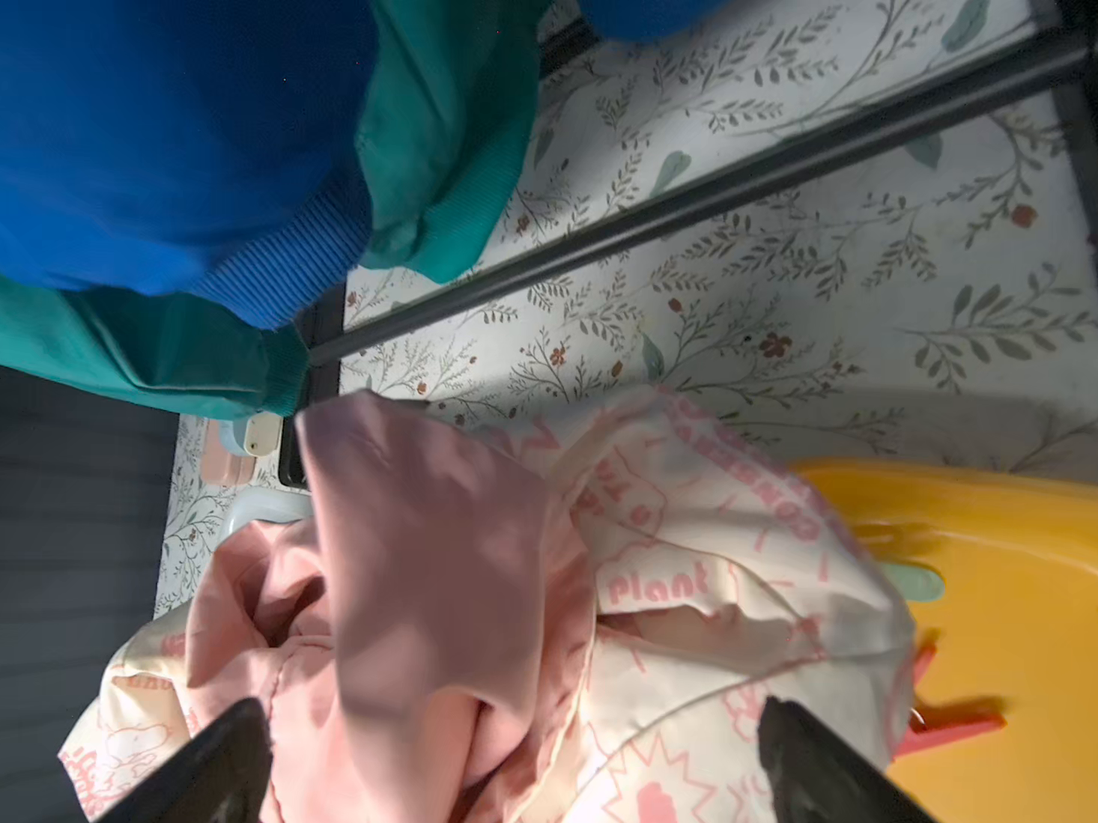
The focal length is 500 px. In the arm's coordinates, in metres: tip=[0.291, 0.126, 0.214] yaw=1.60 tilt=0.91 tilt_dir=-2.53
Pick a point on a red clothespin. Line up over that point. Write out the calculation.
Red clothespin: at (927, 735)
Going straight down, the gripper lands at: (645, 684)
Gap right in the image: about 0.062 m
Gap up in the image: about -0.030 m
Image right, in the arm's axes = (cos(yaw), sin(yaw)) = (cos(1.60), sin(1.60)) = (-0.029, 1.000)
Image up, in the arm's axes = (-sin(yaw), cos(yaw)) = (-1.000, -0.029)
Move = gap right * image right + gap up * image up = 0.062 * (-0.029, 1.000) + (-0.030) * (-1.000, -0.029) = (0.028, 0.063) m
New position = tip + move = (0.291, 0.126) + (0.028, 0.063) = (0.319, 0.189) m
Distance to move = sqrt(0.028^2 + 0.063^2) = 0.069 m
Already lined up (within 0.02 m)? 0.069 >= 0.02, so no
